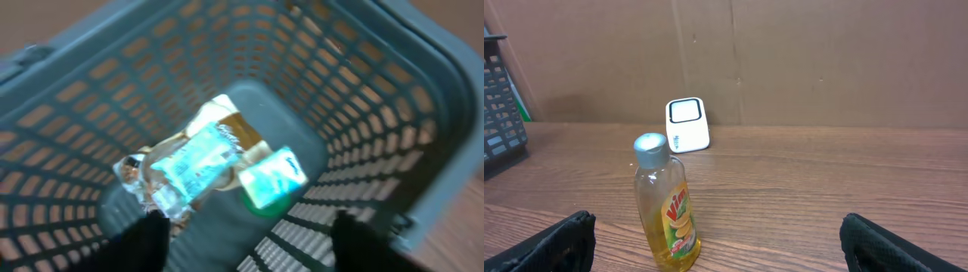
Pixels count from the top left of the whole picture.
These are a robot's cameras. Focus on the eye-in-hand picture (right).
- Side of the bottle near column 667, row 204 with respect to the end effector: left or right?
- Left.
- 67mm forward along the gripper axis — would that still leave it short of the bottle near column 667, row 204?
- Yes.
